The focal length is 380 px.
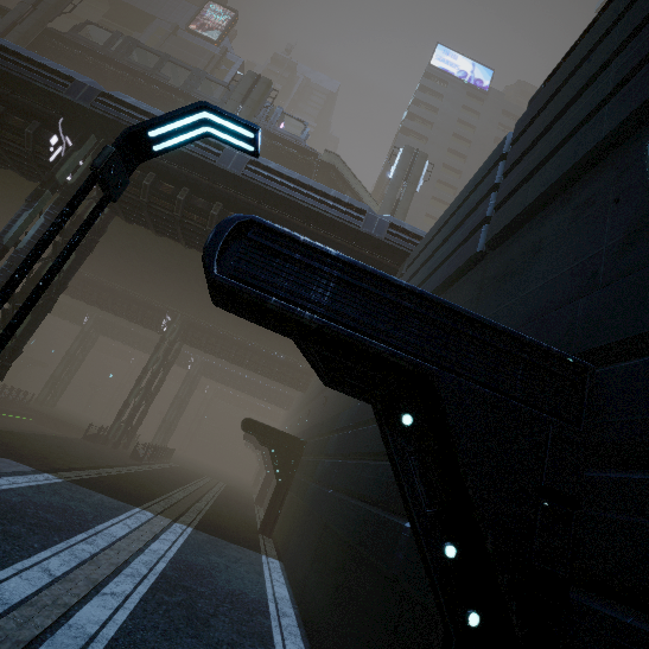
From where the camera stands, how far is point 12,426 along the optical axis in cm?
2910

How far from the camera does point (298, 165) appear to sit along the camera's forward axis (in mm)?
32786

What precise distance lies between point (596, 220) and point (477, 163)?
56.0m

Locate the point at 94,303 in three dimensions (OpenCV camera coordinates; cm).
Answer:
(-1983, -180, 3292)

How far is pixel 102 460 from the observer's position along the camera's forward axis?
71.7 feet

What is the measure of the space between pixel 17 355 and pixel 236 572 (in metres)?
11.5

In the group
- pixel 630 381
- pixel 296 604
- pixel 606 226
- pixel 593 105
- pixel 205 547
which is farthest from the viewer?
pixel 205 547

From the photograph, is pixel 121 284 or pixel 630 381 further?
pixel 121 284

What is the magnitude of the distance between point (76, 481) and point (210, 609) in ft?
32.2

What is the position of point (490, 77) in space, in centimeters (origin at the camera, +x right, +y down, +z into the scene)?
(2558, -3795, 5975)

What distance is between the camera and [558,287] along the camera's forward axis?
194 inches

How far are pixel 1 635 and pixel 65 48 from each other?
1602 inches

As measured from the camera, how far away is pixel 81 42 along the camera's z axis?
3163 centimetres

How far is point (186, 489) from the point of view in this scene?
77.5 feet

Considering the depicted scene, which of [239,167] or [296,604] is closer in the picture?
[296,604]

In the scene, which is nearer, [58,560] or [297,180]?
[58,560]

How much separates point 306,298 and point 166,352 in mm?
32154

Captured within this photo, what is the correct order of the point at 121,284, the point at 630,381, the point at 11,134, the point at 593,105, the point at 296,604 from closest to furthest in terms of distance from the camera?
the point at 630,381 < the point at 593,105 < the point at 296,604 < the point at 11,134 < the point at 121,284

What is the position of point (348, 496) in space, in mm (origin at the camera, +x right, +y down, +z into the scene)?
(593, 4339, 9405)

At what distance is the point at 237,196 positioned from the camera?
14754 mm

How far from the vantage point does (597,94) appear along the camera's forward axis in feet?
18.6

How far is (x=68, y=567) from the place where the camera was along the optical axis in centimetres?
739

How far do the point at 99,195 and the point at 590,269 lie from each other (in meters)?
17.2
